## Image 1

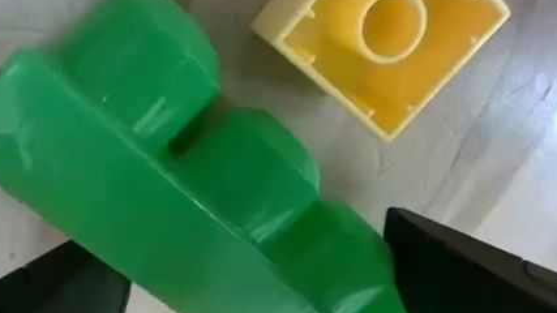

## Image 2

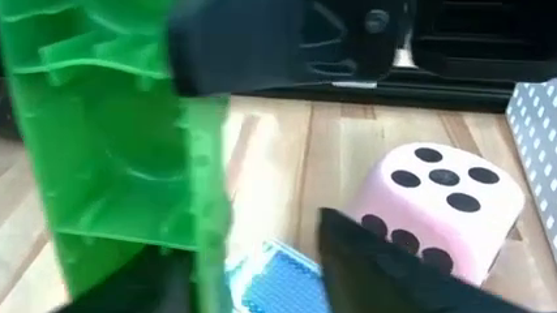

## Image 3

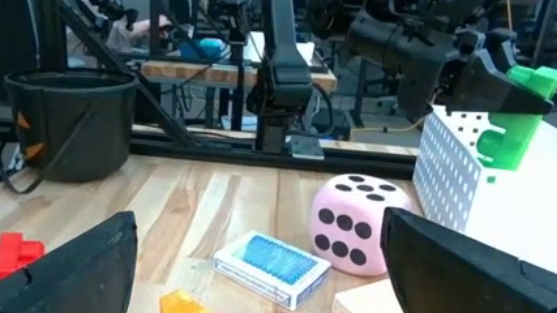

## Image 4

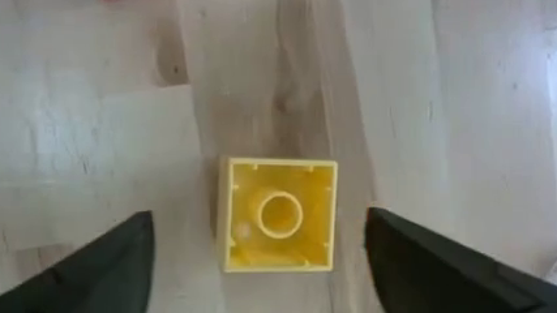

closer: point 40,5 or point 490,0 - point 40,5
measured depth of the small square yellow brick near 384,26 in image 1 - 0.076 meters
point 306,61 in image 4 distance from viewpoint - 0.149 meters
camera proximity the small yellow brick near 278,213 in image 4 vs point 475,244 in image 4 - the small yellow brick near 278,213 in image 4
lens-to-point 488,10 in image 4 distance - 0.167 meters
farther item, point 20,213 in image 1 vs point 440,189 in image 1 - point 440,189 in image 1
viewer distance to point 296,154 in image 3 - 0.691 meters
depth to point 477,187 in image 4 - 0.169 meters
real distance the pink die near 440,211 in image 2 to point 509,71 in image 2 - 0.129 meters
